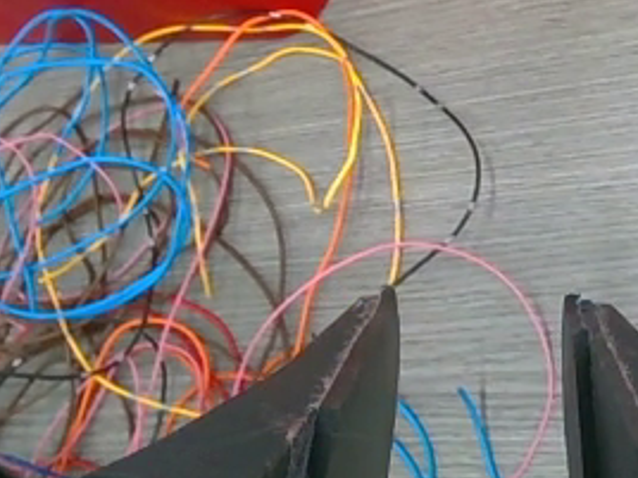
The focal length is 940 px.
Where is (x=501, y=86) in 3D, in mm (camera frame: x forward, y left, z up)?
(312, -62, 52)

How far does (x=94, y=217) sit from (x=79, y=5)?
3.13 inches

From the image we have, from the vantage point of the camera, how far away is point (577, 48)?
30.2 cm

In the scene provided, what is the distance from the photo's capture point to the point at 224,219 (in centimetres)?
34.9

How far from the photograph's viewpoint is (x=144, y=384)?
346 mm

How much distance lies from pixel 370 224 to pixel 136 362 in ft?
0.322

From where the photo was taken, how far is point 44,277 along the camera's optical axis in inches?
14.46

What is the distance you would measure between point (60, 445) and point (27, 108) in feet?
0.469

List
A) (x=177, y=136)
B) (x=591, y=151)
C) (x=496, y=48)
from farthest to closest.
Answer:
(x=177, y=136), (x=496, y=48), (x=591, y=151)

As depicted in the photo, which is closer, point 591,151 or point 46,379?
point 591,151

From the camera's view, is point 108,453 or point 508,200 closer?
point 508,200

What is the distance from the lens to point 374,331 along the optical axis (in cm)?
13.0

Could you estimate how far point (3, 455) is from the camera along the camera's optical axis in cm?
36.6

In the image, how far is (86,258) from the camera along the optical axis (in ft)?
1.220

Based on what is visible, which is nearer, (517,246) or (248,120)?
(517,246)

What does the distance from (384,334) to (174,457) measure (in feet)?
0.160

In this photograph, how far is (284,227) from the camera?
0.337 m

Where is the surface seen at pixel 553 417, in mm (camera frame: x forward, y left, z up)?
(276, -71, -54)

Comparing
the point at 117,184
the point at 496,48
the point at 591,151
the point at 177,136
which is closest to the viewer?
the point at 591,151

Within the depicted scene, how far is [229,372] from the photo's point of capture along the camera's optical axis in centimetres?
33.0

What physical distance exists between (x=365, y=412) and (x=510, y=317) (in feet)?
0.602

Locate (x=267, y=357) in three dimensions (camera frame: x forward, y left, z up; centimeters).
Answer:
(32.6, 1.6, -4.0)

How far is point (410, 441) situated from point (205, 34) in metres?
0.177
